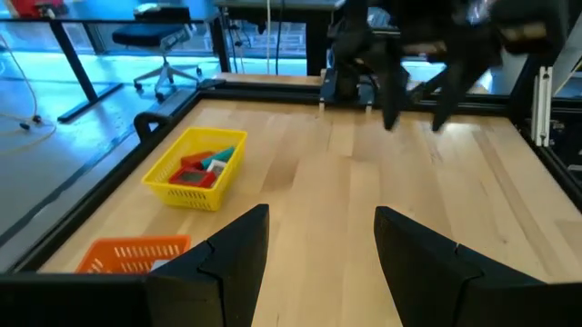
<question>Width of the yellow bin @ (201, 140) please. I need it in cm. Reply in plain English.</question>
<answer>Measured across, the yellow bin @ (201, 140) comes to 12.5 cm.</answer>
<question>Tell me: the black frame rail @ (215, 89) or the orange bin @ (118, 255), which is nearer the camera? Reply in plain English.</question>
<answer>Checking the black frame rail @ (215, 89) against the orange bin @ (118, 255), the one with less depth is the orange bin.</answer>
